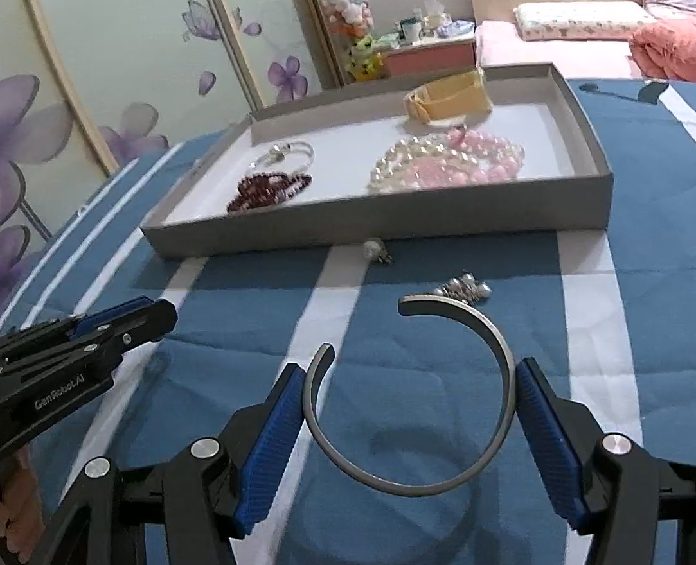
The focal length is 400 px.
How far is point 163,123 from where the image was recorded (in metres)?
1.153

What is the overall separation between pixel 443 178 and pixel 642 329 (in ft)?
0.480

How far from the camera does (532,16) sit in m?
1.318

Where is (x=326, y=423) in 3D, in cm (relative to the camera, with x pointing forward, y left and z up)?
(16.1, 1.1, -6.0)

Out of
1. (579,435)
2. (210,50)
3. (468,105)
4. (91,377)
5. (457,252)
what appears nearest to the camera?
(579,435)

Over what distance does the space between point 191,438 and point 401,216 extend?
160mm

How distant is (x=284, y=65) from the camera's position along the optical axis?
1.720 m

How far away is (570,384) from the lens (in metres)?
0.133

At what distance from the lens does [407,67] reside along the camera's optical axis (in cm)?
176.0

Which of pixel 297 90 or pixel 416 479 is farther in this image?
pixel 297 90

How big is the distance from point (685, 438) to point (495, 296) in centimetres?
10.8

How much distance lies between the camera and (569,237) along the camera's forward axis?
183 millimetres

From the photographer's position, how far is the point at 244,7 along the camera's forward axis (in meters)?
1.392

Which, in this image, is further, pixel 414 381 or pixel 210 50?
pixel 210 50

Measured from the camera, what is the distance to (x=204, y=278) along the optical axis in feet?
0.880

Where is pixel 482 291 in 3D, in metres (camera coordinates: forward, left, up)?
(0.176, -0.062, -0.004)

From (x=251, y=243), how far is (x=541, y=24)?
5.591 ft

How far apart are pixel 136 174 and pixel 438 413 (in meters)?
0.596

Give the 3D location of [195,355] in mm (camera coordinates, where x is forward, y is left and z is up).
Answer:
(218, 90, -42)

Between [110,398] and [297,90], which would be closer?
[110,398]

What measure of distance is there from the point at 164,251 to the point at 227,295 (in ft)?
0.321

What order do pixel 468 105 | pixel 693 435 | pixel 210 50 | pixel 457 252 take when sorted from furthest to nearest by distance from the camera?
pixel 210 50
pixel 468 105
pixel 457 252
pixel 693 435

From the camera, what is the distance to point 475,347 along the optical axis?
0.530ft
